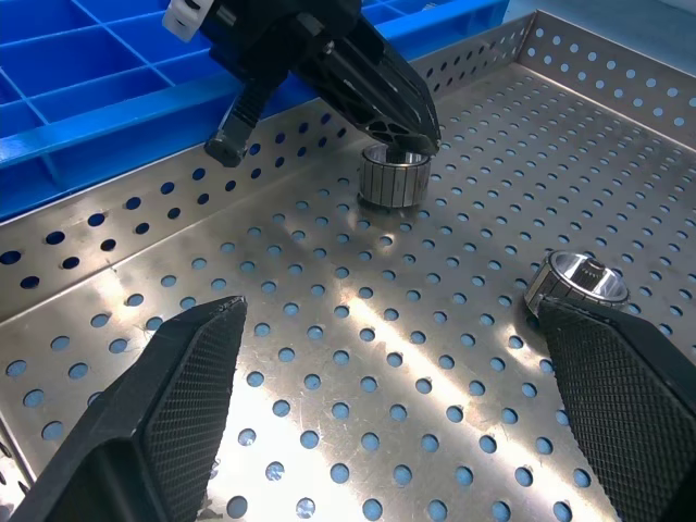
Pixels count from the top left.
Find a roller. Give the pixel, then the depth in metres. (393,176), 0.223 meters
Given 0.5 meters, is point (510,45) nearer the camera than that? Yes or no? yes
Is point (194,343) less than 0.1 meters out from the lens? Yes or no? yes
